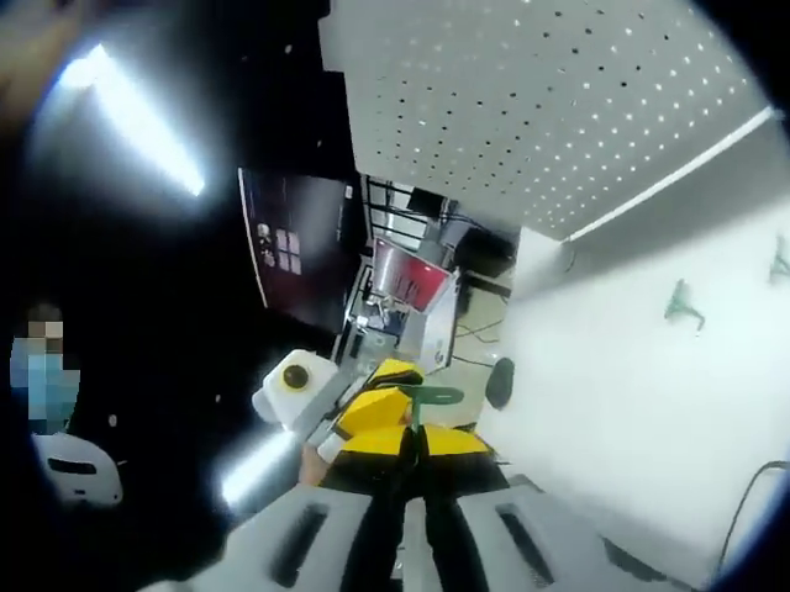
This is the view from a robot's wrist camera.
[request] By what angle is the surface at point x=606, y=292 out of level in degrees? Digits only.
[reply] 0
